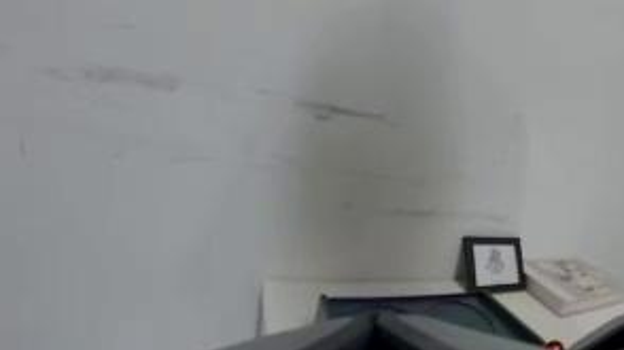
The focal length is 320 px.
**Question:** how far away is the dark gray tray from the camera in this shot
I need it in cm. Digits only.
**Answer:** 38.4

